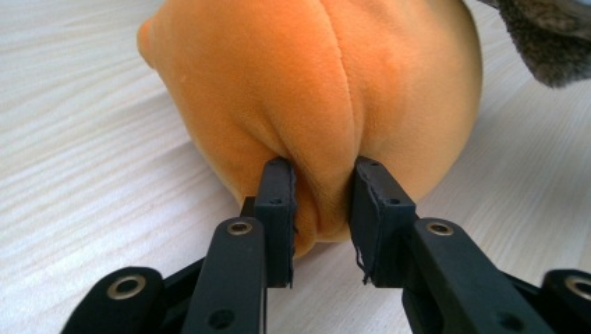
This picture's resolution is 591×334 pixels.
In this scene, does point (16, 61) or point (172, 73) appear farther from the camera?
point (16, 61)

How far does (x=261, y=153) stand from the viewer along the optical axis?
3.85 inches

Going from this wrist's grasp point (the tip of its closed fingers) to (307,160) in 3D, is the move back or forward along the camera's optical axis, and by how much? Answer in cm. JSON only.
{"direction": "back", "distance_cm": 2.4}

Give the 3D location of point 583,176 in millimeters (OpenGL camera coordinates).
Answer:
(197, -6, -205)

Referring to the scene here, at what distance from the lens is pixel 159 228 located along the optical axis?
13.4 cm

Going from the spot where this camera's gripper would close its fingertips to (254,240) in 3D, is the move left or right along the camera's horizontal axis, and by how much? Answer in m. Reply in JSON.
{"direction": "left", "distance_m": 0.018}

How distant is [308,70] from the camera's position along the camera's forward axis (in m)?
0.078

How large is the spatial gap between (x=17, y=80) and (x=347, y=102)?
19.8 centimetres

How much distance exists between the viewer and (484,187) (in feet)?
0.601

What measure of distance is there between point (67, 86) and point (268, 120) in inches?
6.13

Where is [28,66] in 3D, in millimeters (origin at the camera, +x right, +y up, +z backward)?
(-160, 61, -180)

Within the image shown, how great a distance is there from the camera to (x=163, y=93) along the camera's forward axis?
185mm

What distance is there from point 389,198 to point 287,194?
2.5 centimetres

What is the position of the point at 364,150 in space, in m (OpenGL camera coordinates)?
(0.022, 0.005, -0.098)

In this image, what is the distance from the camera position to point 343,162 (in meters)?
0.090

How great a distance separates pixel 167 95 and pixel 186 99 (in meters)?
0.101

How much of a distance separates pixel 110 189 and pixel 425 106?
0.470ft

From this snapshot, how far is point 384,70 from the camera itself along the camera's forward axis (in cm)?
10.4

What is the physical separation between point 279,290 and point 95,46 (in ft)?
0.649

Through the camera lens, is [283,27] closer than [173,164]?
Yes

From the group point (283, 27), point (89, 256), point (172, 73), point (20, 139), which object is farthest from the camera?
point (20, 139)

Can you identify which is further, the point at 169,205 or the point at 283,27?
the point at 169,205

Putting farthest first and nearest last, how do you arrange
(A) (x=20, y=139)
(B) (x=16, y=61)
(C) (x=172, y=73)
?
(B) (x=16, y=61), (A) (x=20, y=139), (C) (x=172, y=73)

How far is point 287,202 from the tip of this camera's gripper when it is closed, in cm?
4.1

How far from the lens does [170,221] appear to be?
137mm

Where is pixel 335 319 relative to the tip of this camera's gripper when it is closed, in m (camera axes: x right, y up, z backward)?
(0.007, -0.055, -0.010)

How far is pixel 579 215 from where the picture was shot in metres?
0.183
